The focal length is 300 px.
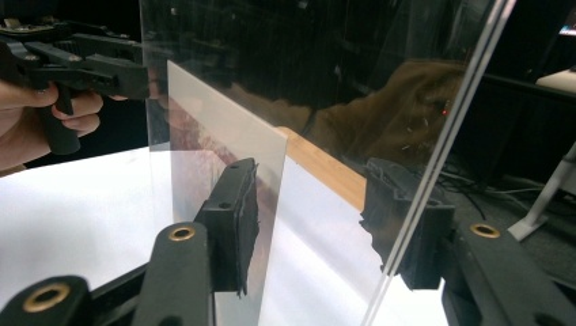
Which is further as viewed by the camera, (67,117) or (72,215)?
(72,215)

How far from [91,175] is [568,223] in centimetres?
208.0

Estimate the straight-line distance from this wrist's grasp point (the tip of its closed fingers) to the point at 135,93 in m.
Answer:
0.163

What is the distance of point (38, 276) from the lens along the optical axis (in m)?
0.327

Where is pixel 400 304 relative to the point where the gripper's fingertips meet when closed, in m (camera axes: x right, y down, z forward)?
(0.114, 0.149, 0.208)

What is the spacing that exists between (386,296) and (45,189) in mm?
516

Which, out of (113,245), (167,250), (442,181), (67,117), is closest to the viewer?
(167,250)

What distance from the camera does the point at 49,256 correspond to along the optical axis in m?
0.350

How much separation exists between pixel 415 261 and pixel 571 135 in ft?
6.300

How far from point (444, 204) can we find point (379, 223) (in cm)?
1.6

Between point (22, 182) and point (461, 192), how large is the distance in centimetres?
189.2

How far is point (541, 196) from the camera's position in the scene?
1.378 m

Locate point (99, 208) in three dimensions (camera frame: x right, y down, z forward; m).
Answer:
(-0.274, 0.067, 0.428)

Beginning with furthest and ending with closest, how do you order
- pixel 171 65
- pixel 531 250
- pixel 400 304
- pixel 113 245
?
pixel 531 250 → pixel 113 245 → pixel 400 304 → pixel 171 65

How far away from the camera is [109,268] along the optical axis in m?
0.341

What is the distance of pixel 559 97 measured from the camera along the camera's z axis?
81.6cm

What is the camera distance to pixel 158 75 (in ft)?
0.666

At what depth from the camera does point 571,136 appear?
56.34 inches

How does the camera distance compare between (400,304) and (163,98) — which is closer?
(163,98)

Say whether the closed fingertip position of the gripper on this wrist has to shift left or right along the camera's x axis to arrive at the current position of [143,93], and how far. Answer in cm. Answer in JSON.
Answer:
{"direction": "left", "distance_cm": 11.2}

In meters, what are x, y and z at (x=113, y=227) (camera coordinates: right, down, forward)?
(-0.235, 0.088, 0.396)

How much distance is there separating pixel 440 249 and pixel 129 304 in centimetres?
7.1

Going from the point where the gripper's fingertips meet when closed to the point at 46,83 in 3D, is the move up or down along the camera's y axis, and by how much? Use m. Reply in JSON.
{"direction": "up", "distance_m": 0.061}

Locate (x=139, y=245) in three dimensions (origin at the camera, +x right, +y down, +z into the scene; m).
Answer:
(-0.188, 0.105, 0.373)

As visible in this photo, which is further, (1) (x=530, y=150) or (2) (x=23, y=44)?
(1) (x=530, y=150)

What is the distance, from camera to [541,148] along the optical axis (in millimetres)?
1511

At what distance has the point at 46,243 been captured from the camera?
366 millimetres
